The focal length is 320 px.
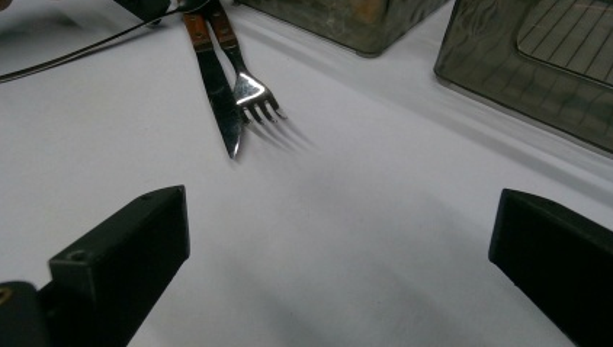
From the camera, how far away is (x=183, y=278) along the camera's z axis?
127 mm

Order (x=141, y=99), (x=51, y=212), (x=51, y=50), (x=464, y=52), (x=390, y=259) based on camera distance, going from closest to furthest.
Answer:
(x=390, y=259)
(x=51, y=212)
(x=464, y=52)
(x=141, y=99)
(x=51, y=50)

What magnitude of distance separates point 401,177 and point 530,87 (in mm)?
84

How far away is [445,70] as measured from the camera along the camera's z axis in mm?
184

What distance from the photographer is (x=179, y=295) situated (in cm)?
12.3

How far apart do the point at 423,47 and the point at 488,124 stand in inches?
3.03

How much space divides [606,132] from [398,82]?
10.3 cm

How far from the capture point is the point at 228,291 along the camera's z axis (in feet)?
0.403

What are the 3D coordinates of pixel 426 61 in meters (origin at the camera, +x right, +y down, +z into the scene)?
(0.078, -0.072, 0.203)

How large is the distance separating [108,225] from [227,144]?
0.337 feet

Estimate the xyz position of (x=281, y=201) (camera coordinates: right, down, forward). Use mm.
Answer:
(-12, 13, 146)

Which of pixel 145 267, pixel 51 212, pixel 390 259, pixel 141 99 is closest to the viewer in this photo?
pixel 145 267

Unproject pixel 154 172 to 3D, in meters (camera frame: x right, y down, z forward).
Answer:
(-0.078, -0.001, 0.161)

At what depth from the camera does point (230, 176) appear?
0.157 meters

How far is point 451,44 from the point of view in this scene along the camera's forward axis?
17.3cm

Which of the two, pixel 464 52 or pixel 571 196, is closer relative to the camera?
pixel 571 196

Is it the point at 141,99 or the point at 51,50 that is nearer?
the point at 141,99

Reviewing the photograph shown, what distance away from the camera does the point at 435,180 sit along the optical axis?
5.84 inches

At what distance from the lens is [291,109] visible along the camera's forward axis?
18.3cm

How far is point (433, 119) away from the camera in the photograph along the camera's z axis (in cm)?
17.2

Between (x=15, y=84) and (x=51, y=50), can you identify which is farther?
(x=51, y=50)

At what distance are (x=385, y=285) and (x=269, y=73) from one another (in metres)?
0.147

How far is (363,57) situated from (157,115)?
13.6 cm
